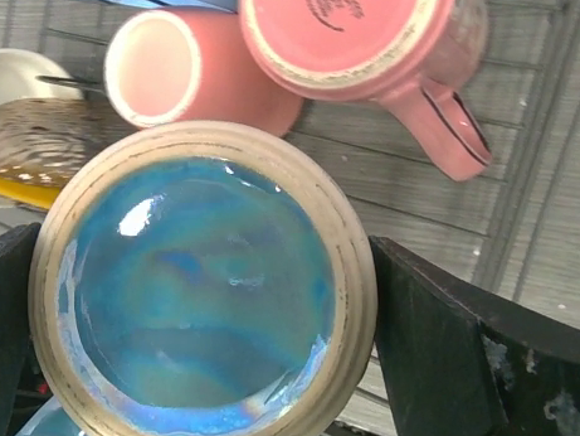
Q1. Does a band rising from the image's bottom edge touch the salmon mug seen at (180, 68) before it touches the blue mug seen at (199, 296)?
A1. No

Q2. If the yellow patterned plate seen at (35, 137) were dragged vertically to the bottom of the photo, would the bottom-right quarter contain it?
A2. No

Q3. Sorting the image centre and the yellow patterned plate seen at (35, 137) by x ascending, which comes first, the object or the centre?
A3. The object

